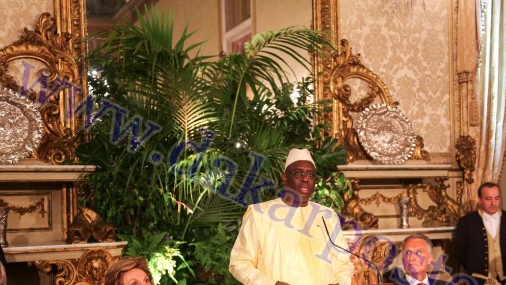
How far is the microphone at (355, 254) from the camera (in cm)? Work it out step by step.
Edge pixels: (325, 228), (382, 279)
True span across the line of sight ≈ 35.9 cm
Span in pixels = √((382 − 325)² + (279 − 228)²) = 76 px
Focal length ≈ 710 px
Depth = focal length × true span ÷ span in pixels = 710 × 35.9 ÷ 76 = 335.4 cm
